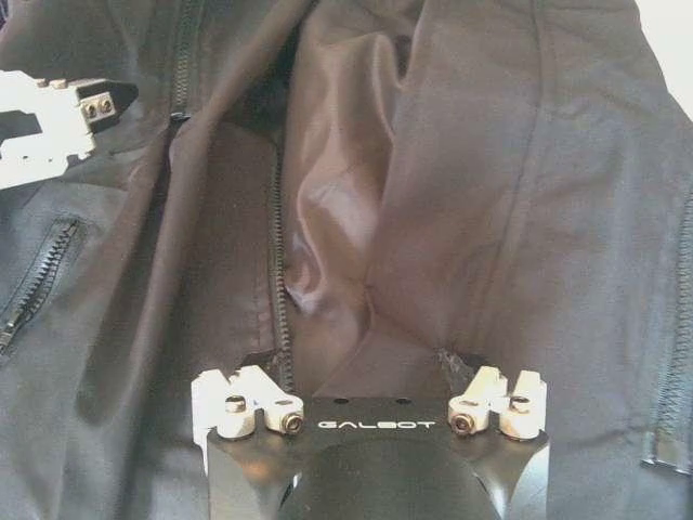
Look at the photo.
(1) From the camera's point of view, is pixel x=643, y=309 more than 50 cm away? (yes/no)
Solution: no
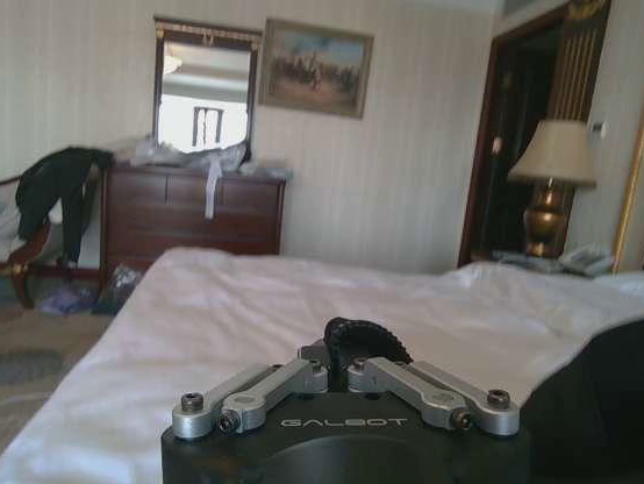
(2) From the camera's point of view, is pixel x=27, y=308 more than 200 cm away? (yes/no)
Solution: yes
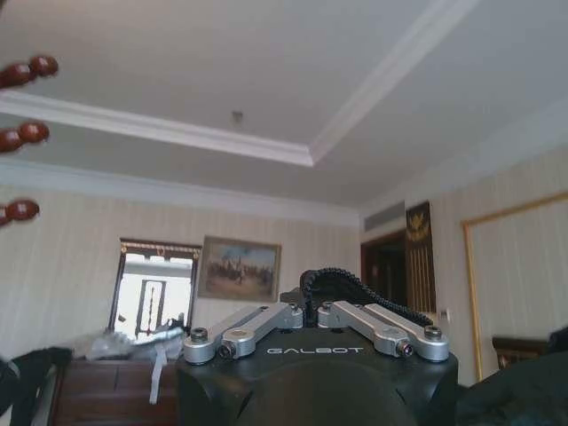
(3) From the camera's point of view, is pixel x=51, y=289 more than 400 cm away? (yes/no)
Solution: no
